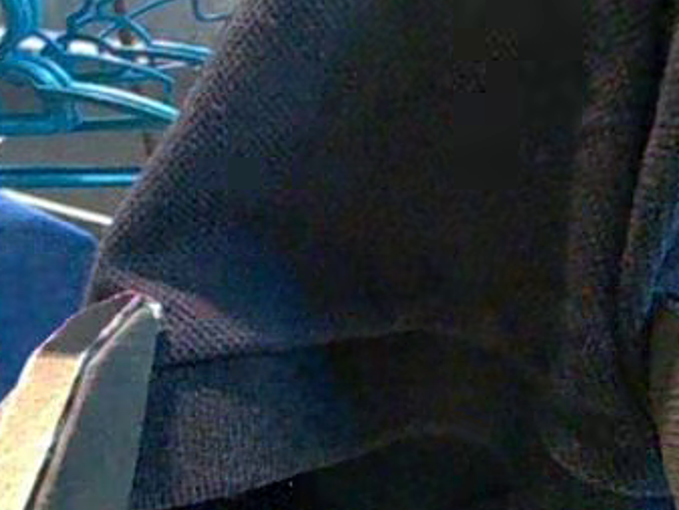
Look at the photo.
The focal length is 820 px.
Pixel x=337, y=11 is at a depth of 97 millimeters.
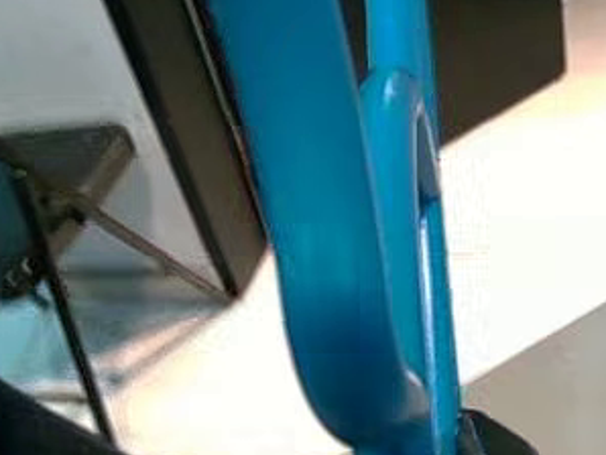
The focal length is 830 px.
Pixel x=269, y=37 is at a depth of 55 millimeters.
